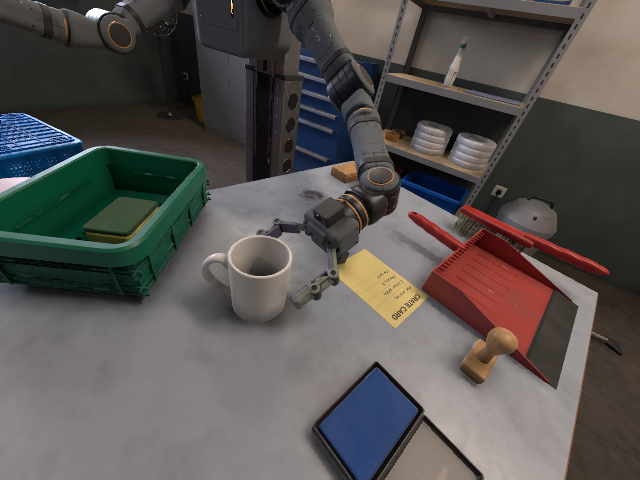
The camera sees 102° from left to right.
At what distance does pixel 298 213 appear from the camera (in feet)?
1.931

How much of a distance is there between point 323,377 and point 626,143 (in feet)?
7.837

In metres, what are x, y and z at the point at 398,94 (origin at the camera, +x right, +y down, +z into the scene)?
(0.650, -1.206, 2.139)

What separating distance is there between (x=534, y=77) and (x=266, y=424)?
2.374 m

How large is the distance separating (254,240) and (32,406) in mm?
267

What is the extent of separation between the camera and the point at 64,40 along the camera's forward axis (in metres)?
0.639

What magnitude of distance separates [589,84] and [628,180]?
66.1 cm

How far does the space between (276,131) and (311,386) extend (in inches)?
37.75

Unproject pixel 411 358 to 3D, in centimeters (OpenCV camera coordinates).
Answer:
(12.6, 16.3, 35.5)

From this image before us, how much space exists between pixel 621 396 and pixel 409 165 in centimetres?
191.3

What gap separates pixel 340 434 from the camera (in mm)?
261

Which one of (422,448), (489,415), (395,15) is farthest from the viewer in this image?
(395,15)

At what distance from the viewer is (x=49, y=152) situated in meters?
1.409

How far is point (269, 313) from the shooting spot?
0.348 metres

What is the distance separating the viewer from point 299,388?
0.988 ft

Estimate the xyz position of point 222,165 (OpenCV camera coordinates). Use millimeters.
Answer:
(-892, -681, 2361)

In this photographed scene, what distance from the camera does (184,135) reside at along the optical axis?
275.4cm

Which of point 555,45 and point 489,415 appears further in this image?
point 555,45

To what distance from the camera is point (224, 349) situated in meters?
0.322

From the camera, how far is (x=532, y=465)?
0.921 feet

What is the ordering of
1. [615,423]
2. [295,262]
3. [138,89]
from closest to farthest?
[295,262]
[615,423]
[138,89]

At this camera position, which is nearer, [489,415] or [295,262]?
[489,415]

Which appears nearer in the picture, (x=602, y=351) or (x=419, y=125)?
(x=602, y=351)
